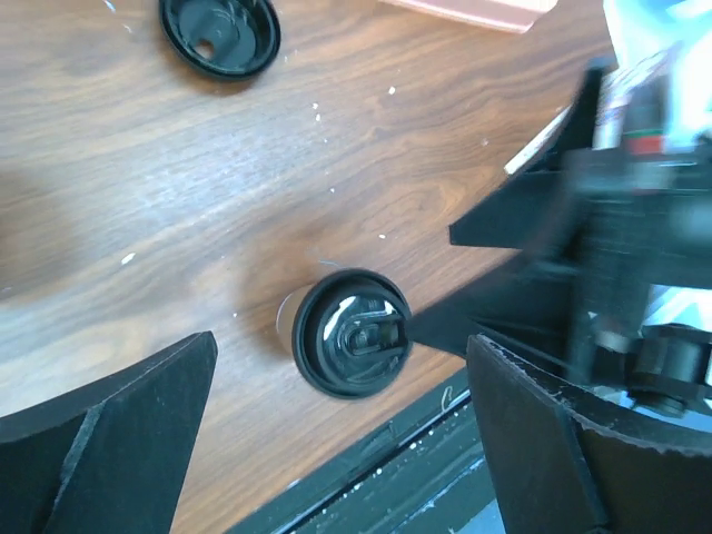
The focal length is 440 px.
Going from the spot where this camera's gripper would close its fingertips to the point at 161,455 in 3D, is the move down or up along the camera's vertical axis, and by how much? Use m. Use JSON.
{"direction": "down", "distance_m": 0.022}

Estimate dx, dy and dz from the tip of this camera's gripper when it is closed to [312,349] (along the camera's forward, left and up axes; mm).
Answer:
(124, 24, -25)

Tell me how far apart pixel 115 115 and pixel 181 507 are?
0.299m

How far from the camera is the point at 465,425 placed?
45.4 centimetres

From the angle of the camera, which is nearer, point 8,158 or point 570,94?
point 8,158

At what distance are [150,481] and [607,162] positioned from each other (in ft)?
0.480

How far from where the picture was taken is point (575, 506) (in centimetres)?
7.5

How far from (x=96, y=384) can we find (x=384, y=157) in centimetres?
35.1

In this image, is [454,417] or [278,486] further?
[454,417]

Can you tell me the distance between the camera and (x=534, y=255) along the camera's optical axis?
0.478ft

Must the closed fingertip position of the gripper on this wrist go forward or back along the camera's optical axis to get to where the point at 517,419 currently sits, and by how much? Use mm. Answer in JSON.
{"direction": "back", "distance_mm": 46}

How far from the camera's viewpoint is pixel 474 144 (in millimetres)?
461

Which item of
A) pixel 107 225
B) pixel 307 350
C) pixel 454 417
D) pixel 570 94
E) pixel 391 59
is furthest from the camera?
pixel 570 94

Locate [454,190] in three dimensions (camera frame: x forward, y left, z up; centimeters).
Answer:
(44.9, -9.4, 8.3)

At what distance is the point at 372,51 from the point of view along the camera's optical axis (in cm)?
40.5

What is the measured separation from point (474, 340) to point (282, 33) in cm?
33.5

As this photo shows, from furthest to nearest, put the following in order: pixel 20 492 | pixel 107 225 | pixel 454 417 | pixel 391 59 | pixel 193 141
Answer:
pixel 454 417, pixel 391 59, pixel 193 141, pixel 107 225, pixel 20 492

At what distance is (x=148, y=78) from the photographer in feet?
1.050

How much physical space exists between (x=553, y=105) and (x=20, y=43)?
513 mm

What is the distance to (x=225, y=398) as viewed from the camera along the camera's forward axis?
0.346m

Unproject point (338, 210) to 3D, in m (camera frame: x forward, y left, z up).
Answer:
(0.390, 0.022, 0.054)

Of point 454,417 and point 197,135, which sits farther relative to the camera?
point 454,417

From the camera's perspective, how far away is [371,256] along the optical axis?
1.327ft

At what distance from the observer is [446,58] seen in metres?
0.444

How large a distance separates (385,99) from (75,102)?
0.253 metres

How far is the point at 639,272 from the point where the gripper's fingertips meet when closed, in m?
0.113

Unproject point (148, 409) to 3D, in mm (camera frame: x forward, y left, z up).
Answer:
(101, 50, -33)
